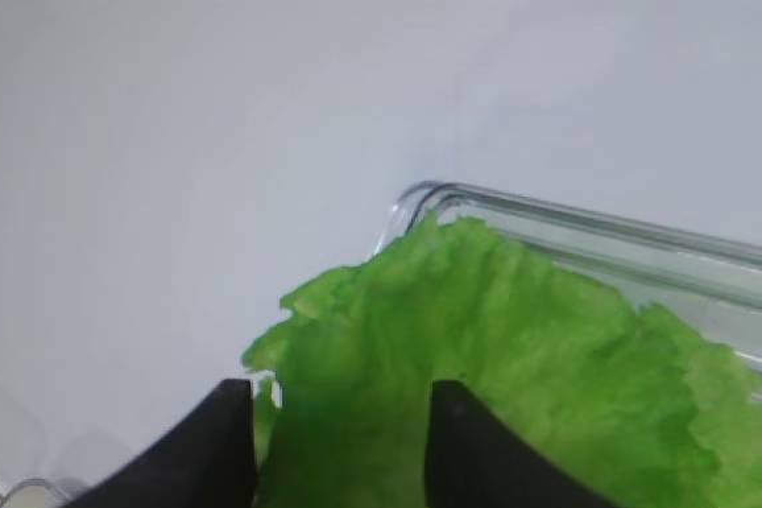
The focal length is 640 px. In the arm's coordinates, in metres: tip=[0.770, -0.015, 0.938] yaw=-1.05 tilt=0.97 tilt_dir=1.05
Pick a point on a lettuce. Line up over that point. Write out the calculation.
Lettuce: at (498, 397)
Going straight down, the gripper lands at: (349, 476)
Offset right in the picture ≈ 0.016 m
Offset up in the picture ≈ 0.021 m
Picture right, in the arm's axes = (cos(yaw), sin(yaw)) = (cos(-1.05), sin(-1.05)) = (0.498, -0.867)
Picture up, in the arm's axes = (-sin(yaw), cos(yaw)) = (0.867, 0.498)
Move = offset right × picture right + offset up × picture up = 0.016 × (0.498, -0.867) + 0.021 × (0.867, 0.498) = (0.026, -0.003) m
Target = tip + move = (0.770, -0.015) + (0.026, -0.003) = (0.796, -0.018) m
Distance to move = √(0.026² + (-0.003)²) = 0.026 m
Lined up already (within 0.02 m)? 0.026 ≥ 0.02, so no
